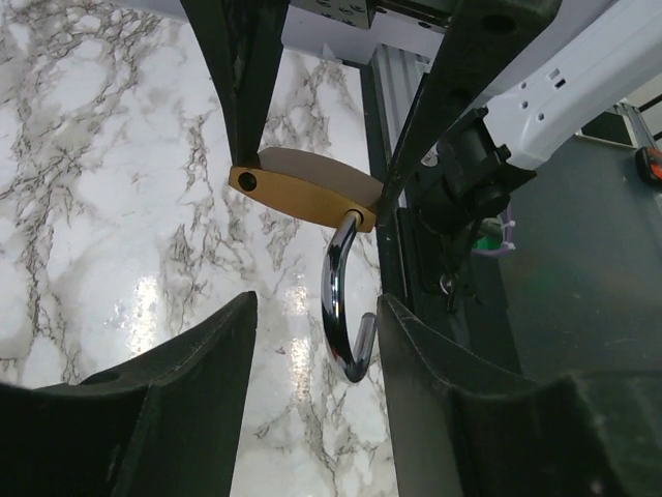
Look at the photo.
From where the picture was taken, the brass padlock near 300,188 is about 171 mm away.
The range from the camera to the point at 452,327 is 440 mm.
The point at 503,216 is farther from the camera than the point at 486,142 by 166 mm.
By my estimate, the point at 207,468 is 90 mm from the camera.
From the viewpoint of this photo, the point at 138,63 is 460 mm away.
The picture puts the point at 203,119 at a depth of 455 mm.
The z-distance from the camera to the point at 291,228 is 429 mm.
